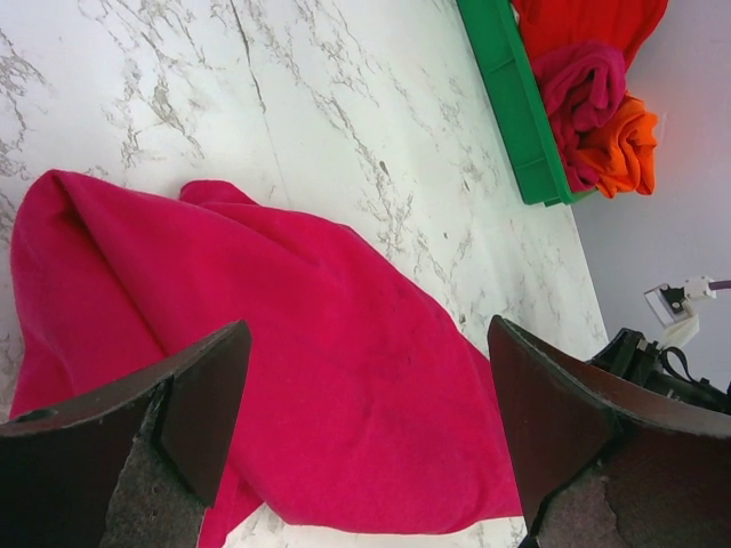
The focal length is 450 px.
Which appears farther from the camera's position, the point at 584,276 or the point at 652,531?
the point at 584,276

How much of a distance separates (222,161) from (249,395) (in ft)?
0.494

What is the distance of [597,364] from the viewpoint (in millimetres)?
405

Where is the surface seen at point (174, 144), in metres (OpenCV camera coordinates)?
(-0.120, -0.079, 0.269)

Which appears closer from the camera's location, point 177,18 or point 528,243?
point 177,18

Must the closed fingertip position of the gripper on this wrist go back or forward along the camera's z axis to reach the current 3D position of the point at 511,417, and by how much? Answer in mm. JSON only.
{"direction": "back", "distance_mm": 23}

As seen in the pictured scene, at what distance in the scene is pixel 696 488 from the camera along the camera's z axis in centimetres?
5.5

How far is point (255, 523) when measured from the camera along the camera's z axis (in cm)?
25.9

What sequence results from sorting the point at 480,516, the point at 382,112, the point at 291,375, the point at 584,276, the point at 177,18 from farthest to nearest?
the point at 584,276 > the point at 382,112 > the point at 480,516 > the point at 177,18 > the point at 291,375

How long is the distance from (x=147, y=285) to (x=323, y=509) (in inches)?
6.28

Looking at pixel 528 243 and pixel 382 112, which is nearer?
pixel 382 112

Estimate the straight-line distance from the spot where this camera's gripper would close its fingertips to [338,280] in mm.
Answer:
144

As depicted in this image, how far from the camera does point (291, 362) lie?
259 millimetres

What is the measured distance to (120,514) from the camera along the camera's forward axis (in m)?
0.074

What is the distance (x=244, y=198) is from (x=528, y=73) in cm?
39.6

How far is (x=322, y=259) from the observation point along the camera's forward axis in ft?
0.930

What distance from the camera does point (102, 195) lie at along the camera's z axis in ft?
0.601

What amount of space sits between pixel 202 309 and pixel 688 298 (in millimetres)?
405

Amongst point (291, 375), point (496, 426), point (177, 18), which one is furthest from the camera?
point (496, 426)

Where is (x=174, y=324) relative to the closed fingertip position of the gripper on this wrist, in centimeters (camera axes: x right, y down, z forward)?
(-8.6, 0.3, 4.8)

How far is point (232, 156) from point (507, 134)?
386mm

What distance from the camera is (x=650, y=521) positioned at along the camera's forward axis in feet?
0.214

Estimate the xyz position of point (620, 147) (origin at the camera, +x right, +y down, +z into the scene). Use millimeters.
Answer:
(305, -157, 544)

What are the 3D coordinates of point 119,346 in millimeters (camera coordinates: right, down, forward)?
(-105, 30, 185)

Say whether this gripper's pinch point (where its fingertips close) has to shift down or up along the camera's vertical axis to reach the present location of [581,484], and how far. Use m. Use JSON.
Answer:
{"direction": "down", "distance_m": 0.021}

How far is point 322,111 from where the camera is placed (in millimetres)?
360
